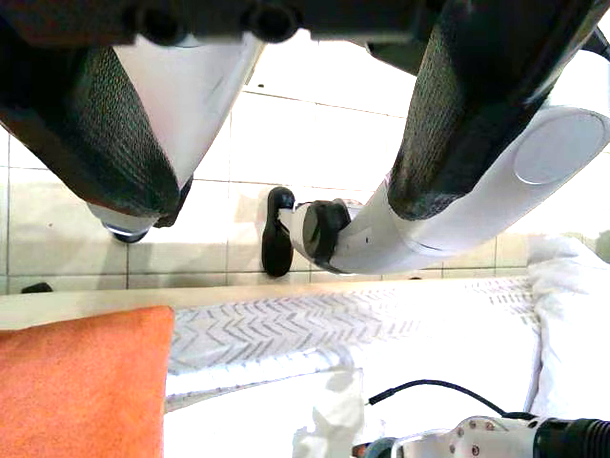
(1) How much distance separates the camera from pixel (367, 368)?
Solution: roughly 39.3 cm
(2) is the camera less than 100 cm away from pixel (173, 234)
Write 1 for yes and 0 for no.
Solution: 1
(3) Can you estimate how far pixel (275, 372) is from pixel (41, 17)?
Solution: roughly 35.3 cm
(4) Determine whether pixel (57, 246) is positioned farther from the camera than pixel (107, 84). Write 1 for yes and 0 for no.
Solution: 1
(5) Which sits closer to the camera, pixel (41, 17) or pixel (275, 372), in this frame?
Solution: pixel (41, 17)
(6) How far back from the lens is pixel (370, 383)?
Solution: roughly 38.9 cm
